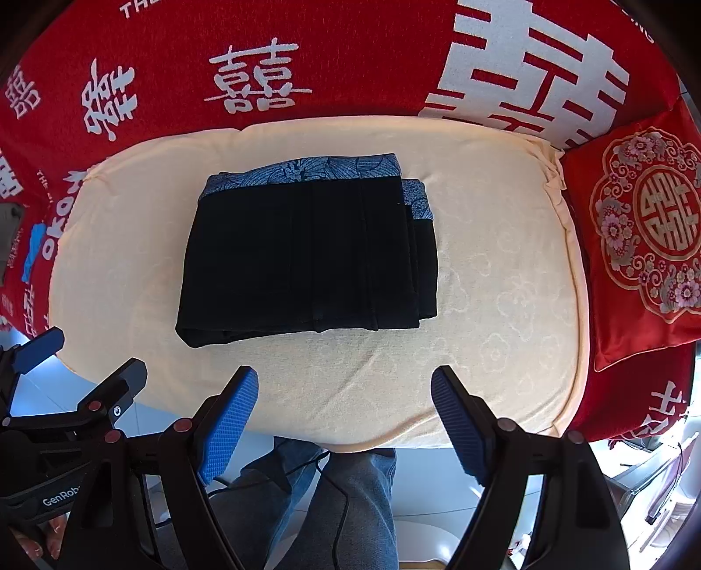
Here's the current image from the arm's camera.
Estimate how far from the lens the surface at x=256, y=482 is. 15.0 in
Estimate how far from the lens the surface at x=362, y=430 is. 12.9 in
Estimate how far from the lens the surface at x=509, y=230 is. 13.5 in
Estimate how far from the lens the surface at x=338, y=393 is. 13.1 in
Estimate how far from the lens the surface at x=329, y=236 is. 11.1 in
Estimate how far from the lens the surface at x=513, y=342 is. 12.8 in
